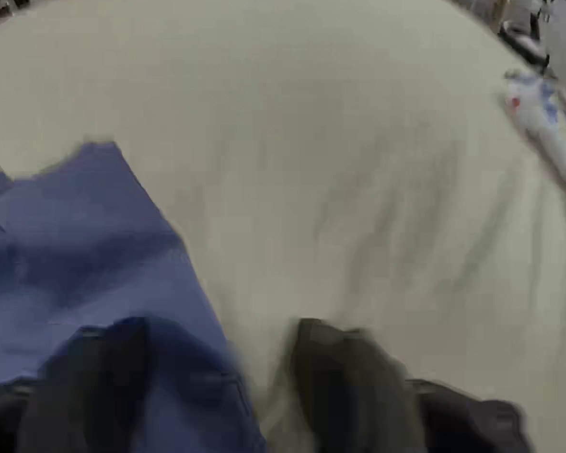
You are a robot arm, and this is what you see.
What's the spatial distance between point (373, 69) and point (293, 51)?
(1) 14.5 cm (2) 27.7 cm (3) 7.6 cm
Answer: 3
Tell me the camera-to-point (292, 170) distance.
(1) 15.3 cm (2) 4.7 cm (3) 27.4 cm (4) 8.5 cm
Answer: 1
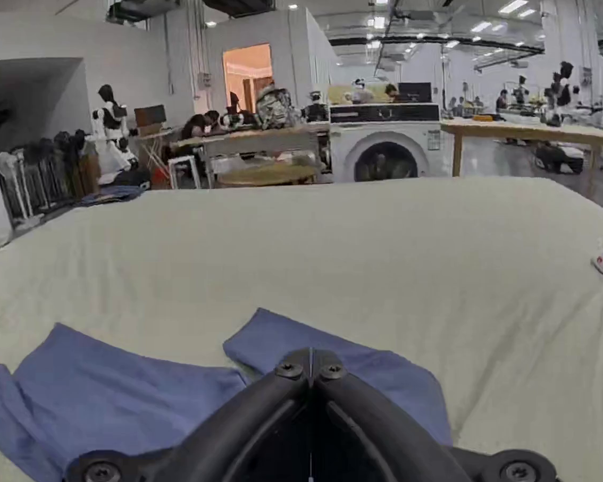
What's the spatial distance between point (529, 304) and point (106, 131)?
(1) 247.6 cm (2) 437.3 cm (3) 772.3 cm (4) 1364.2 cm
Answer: 2
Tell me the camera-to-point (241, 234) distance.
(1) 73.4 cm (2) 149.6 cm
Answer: 1
